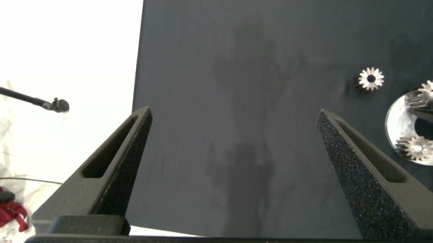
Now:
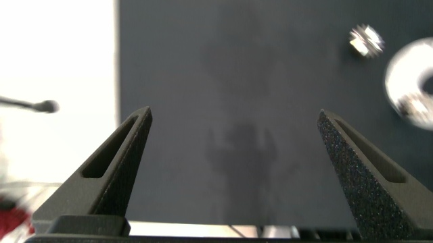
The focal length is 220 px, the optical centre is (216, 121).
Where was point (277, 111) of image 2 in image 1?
[283, 135]
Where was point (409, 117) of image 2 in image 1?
[408, 155]
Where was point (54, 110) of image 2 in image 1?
[65, 109]
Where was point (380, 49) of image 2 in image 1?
[385, 89]
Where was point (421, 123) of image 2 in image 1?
[419, 161]
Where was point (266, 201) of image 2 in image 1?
[265, 220]
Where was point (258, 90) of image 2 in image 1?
[266, 113]
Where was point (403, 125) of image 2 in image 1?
[402, 161]
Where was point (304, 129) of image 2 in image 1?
[307, 155]
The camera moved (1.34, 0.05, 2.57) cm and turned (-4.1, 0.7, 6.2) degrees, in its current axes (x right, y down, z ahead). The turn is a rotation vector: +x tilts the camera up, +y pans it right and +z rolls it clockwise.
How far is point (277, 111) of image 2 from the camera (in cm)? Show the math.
Match in image 1: (283, 135)
Lens distortion: small
Without the rotation = (283, 135) rotated by (4.1, -0.7, -6.2) degrees = (280, 112)
Disparity in x = 280 - 277 = 3 px, too small to triangulate
Depth ≈ 40.9 cm
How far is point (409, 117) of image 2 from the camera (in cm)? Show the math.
Match in image 1: (408, 155)
Lens distortion: small
Without the rotation = (408, 155) rotated by (4.1, -0.7, -6.2) degrees = (404, 118)
Disparity in x = 404 - 409 = -5 px, too small to triangulate
Depth ≈ 36.4 cm
